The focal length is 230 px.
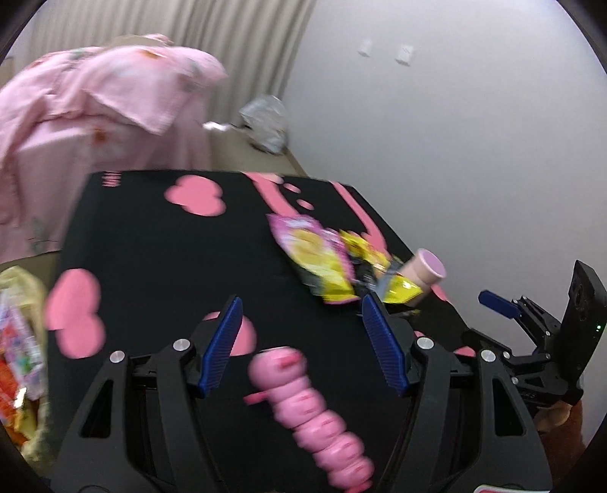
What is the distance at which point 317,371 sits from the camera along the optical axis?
0.18 m

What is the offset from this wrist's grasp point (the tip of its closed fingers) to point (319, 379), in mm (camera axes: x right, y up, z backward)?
(17, -85, -48)

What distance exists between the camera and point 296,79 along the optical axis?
1.56m

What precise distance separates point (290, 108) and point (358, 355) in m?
1.91

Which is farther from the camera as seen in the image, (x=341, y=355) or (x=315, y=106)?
(x=315, y=106)

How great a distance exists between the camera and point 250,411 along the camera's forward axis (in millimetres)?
138

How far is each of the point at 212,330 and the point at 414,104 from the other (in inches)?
37.91

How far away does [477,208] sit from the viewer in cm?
55.4

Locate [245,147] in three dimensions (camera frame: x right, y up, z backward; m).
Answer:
(-0.428, 0.740, -1.680)

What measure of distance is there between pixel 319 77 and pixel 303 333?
1603 millimetres

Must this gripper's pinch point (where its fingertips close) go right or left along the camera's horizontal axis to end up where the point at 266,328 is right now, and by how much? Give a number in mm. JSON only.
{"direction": "left", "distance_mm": 30}

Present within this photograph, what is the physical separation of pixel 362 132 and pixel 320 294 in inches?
39.34

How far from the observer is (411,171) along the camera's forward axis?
782 millimetres

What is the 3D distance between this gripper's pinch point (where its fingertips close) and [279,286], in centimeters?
11.2

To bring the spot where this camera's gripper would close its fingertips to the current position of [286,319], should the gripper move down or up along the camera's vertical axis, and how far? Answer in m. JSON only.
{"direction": "down", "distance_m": 0.039}

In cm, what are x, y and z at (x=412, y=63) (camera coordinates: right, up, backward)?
(45.2, 71.9, -64.9)

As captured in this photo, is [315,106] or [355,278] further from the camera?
[315,106]

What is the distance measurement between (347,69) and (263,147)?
867 millimetres

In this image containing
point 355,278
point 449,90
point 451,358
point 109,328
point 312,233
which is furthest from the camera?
point 449,90

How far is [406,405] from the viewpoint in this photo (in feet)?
0.58

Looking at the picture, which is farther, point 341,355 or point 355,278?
point 355,278

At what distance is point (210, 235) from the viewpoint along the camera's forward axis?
0.25 metres

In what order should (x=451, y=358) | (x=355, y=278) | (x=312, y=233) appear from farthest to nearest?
(x=312, y=233), (x=355, y=278), (x=451, y=358)

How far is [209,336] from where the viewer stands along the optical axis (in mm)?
79

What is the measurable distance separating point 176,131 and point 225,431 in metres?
0.41

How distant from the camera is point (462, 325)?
30.9 cm

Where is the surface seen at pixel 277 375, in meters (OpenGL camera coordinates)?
(-0.016, -0.091, -0.140)
